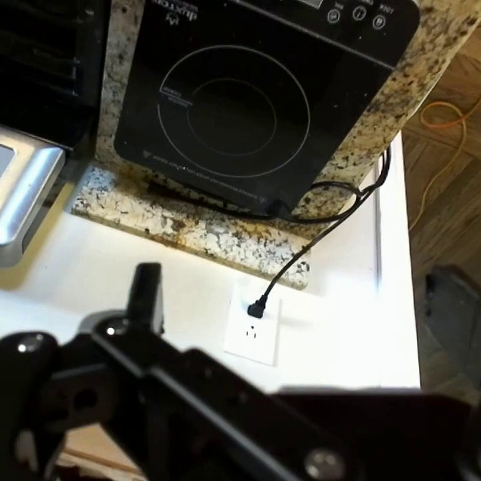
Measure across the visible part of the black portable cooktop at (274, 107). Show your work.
True size ≈ 31.9 cm
Opposite edges: (123, 107), (366, 107)
Size in the image = 366 - 123 = 243 px
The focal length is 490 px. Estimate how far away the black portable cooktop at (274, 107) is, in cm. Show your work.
Depth = focal length · true size / size in the image = 490 · 31.9 / 243 = 64.3 cm
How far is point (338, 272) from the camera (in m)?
0.882
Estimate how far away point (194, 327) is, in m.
0.746
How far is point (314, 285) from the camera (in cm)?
85.1
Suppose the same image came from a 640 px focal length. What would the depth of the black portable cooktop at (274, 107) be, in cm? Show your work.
Depth = focal length · true size / size in the image = 640 · 31.9 / 243 = 84.0 cm
